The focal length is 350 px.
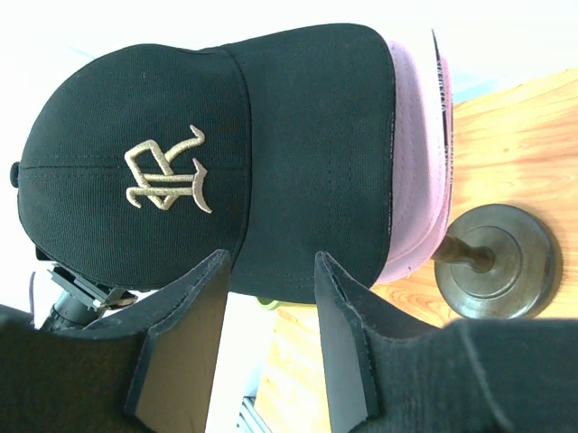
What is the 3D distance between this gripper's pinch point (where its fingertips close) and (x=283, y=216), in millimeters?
39

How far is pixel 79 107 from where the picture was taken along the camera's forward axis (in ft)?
0.59

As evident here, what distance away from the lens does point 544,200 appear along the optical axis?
42.1 cm

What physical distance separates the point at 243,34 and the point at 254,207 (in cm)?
50.4

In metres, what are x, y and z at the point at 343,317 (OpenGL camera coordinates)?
(0.013, -0.024, -0.082)

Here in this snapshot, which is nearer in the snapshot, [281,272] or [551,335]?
[551,335]

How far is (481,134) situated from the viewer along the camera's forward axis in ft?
1.71

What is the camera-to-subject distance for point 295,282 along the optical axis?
203 mm

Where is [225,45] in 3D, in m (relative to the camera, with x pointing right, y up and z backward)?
(-0.041, 0.113, -0.234)

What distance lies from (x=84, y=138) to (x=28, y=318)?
0.36m

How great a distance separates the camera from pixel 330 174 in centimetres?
16.0

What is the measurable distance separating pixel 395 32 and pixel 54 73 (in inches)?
32.87

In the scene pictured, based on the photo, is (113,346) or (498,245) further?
(498,245)

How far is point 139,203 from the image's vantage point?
6.98 inches

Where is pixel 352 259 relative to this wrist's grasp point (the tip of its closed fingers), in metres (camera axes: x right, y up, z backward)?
(0.038, -0.002, -0.021)

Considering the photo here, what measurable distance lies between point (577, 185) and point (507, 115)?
14.5 centimetres

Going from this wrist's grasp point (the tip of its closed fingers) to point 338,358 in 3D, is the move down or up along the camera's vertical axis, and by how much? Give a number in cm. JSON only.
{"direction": "down", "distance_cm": 1.7}

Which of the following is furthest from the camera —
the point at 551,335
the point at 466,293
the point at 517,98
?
the point at 517,98

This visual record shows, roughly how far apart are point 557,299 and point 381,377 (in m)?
0.44

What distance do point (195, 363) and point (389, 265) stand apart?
0.428 ft

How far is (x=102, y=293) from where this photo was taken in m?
0.39

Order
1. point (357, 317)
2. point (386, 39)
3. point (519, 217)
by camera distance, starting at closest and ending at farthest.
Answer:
1. point (357, 317)
2. point (386, 39)
3. point (519, 217)

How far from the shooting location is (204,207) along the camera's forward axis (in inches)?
7.28

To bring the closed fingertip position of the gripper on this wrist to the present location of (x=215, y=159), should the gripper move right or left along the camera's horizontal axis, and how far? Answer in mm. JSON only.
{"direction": "left", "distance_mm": 30}

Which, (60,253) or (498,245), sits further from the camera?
(498,245)

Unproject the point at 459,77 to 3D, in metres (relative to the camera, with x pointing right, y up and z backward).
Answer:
(0.278, 0.221, -0.560)

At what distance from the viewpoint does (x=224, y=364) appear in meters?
0.94
